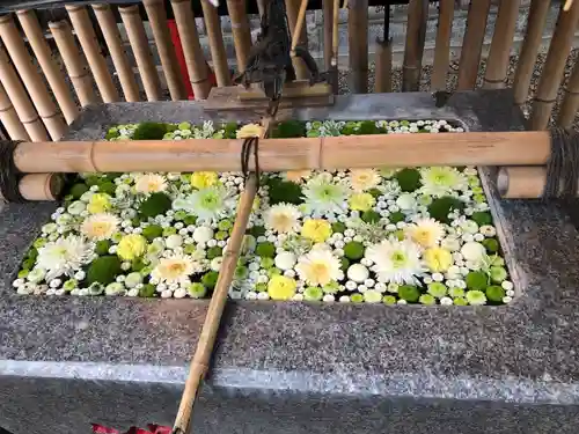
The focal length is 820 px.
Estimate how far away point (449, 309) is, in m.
1.23
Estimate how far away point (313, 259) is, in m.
1.32
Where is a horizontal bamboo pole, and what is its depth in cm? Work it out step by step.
Pixel: (292, 151)
Endpoints: (14, 155), (547, 146)
Span in the image = √((547 - 14)² + (155 - 146)²) = 533 px
Physical span ≈ 89.3 cm
Distance from the camera = focal length × physical span / span in the image = 820 × 89.3 / 533 = 137.4 cm
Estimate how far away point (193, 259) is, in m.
1.35
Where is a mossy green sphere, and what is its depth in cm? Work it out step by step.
Pixel: (103, 270)
Endpoints: (87, 280), (119, 260)
Span in the image = √((119 - 87)² + (280 - 260)²) = 38 px
Physical span ≈ 6.2 cm
Distance from the camera = focal length × physical span / span in the image = 820 × 6.2 / 38 = 133.8 cm
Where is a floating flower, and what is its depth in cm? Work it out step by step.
Pixel: (207, 204)
Endpoints: (173, 205), (235, 203)
Span in the image = √((235 - 173)² + (205 - 203)²) = 62 px
Physical span ≈ 11.0 cm
Distance from the camera = focal length × physical span / span in the image = 820 × 11.0 / 62 = 145.5 cm
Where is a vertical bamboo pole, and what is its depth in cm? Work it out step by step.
Pixel: (48, 64)
Endpoints: (23, 10), (73, 119)
Span in the image = √((73 - 23)² + (119 - 10)²) = 120 px
Physical span ≈ 29.2 cm
Distance from the camera = focal length × physical span / span in the image = 820 × 29.2 / 120 = 199.5 cm
